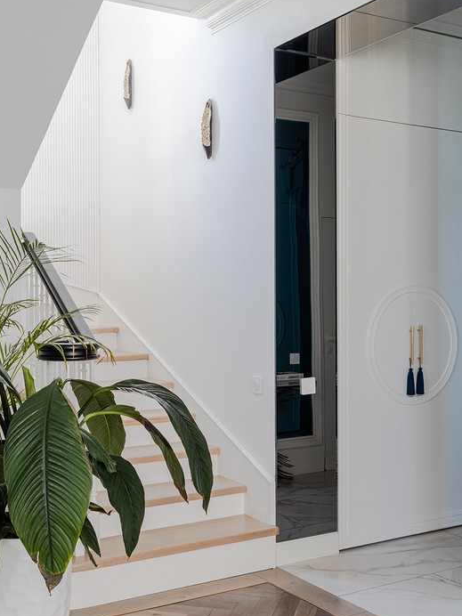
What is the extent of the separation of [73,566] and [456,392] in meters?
2.40

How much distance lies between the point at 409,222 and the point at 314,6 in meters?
1.30

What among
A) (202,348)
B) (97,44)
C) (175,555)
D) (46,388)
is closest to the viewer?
(46,388)

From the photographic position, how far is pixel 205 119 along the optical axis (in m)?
4.41

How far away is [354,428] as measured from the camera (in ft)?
13.1

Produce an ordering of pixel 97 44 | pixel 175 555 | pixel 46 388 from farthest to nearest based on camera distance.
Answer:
pixel 97 44, pixel 175 555, pixel 46 388

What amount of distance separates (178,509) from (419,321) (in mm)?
1702

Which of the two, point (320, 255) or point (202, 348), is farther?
point (202, 348)

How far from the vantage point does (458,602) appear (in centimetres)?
334

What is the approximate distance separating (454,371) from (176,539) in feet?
6.24

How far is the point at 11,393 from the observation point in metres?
2.40

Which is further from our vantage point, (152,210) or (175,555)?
(152,210)

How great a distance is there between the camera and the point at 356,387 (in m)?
3.99

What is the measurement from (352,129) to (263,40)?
26.5 inches

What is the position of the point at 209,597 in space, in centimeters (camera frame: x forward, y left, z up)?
(342, 10, -134)

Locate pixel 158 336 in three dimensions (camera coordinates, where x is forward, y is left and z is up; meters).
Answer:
(5.05, 0.50, -0.20)

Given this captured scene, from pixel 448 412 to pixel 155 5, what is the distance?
290 centimetres

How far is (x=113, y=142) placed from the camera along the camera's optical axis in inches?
224

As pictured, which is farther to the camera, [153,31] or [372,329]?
[153,31]

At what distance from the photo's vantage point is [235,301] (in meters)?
4.23

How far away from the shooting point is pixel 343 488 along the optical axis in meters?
3.95

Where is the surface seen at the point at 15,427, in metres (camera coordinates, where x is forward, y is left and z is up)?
(1.91, 0.56, -0.31)

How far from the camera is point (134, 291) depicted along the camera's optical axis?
535 cm
